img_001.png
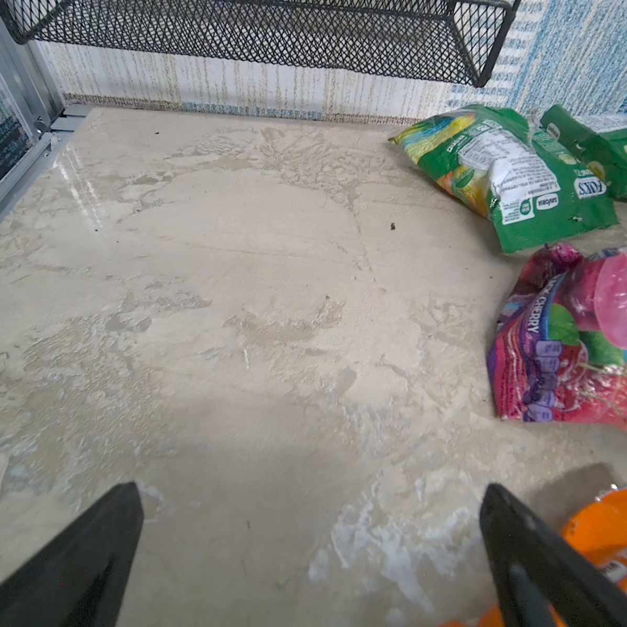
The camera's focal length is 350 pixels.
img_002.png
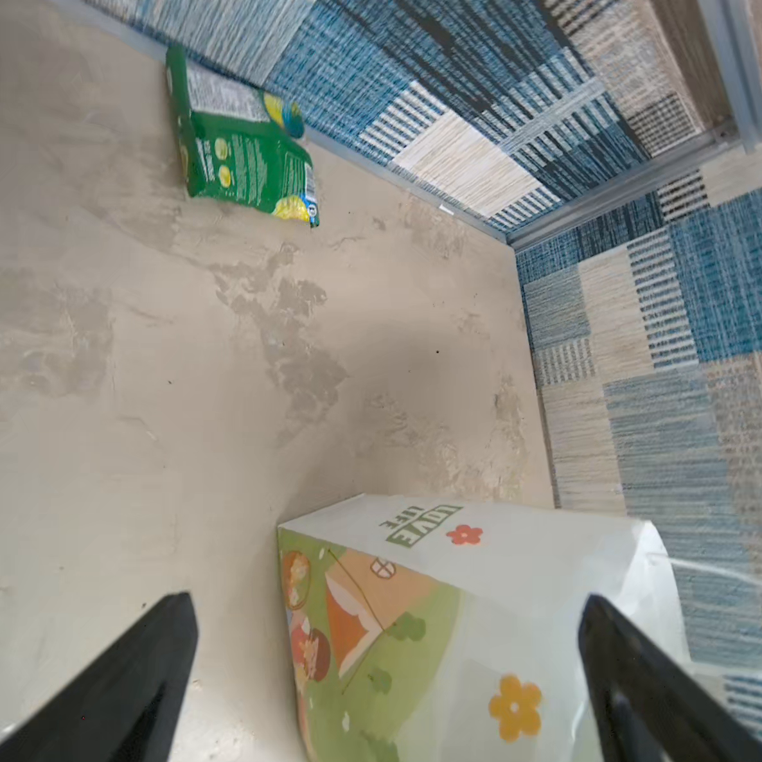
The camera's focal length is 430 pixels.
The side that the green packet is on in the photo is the left.
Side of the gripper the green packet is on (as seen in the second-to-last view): right
